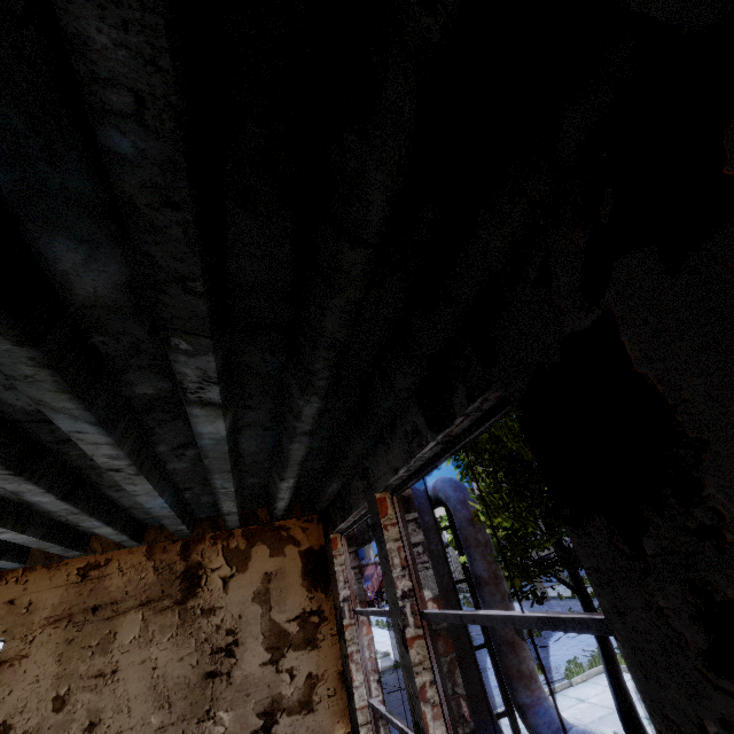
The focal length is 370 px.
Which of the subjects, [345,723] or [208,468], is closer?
[208,468]

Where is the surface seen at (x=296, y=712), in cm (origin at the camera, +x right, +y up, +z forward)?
(-73, -359, 381)

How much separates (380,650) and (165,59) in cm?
2558

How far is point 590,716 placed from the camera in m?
8.38

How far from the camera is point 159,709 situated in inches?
141

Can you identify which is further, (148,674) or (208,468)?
(148,674)

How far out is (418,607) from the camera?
2.44m

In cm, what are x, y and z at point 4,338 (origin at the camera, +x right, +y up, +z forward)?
(-111, 9, 112)

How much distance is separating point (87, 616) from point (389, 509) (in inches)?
140

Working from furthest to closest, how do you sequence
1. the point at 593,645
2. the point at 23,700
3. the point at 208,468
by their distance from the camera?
the point at 593,645 > the point at 23,700 > the point at 208,468

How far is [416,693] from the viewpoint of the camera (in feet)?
7.34

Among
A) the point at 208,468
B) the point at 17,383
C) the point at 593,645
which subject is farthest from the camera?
the point at 593,645

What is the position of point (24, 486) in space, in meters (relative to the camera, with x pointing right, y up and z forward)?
(-1.95, -0.68, 2.10)

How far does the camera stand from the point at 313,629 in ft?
13.8

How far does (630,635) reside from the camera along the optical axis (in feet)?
3.14

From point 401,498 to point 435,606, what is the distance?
724mm

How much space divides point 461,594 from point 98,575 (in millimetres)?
44694

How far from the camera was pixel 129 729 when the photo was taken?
345 centimetres

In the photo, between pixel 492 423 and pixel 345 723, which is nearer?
pixel 492 423

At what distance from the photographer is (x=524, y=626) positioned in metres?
1.50

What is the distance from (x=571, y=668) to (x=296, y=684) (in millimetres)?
10759

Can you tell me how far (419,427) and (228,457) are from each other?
1.26 meters

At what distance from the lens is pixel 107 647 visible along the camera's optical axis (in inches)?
146
